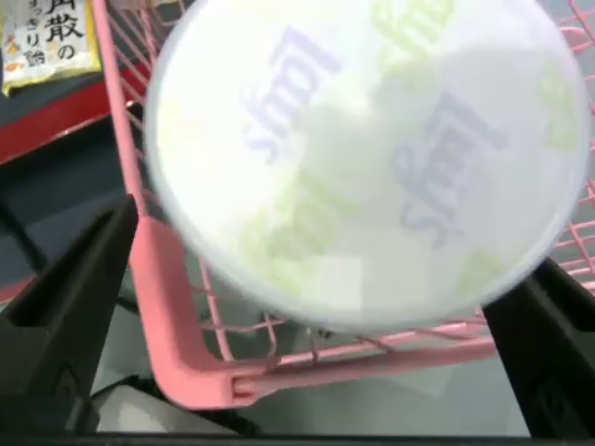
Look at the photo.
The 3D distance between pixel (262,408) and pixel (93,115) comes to 656 mm.
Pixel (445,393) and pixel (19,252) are 961 mm apart.
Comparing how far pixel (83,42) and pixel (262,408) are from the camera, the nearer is pixel (83,42).
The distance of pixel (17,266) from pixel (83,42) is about 669 mm.
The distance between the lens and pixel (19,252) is 882 mm.
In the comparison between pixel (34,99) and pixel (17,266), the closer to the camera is pixel (34,99).
